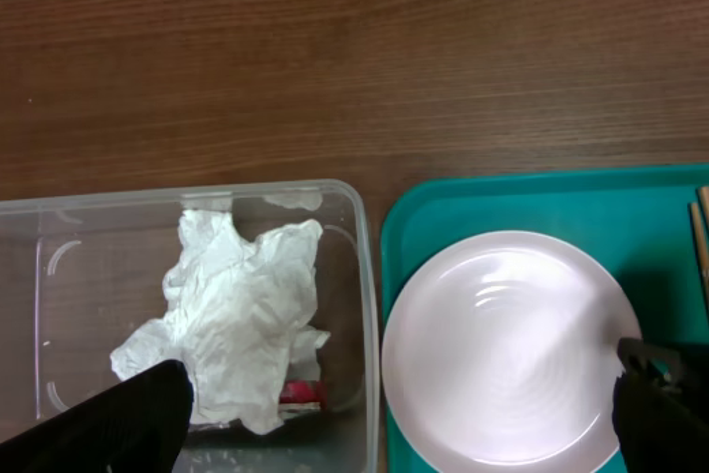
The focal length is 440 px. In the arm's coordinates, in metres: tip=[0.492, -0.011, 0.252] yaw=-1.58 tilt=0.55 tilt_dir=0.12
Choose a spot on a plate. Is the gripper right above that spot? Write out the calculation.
Plate: at (510, 318)
Going straight down, the gripper lands at: (428, 302)
Gap right in the picture ≈ 0.063 m
Gap up in the picture ≈ -0.011 m
Picture right, in the arm's axes = (cos(yaw), sin(yaw)) = (cos(-1.58), sin(-1.58)) = (-0.009, -1.000)
Picture up, in the arm's axes = (-sin(yaw), cos(yaw)) = (1.000, -0.009)
Move = gap right × picture right + gap up × picture up = 0.063 × (-0.009, -1.000) + (-0.011) × (1.000, -0.009) = (-0.012, -0.063) m
Goal = tip + move = (0.492, -0.011) + (-0.012, -0.063) = (0.480, -0.074) m
Length of the move = √((-0.012)² + (-0.063)²) = 0.064 m
Lined up (within 0.02 m)? 0.064 ≥ 0.02, so no
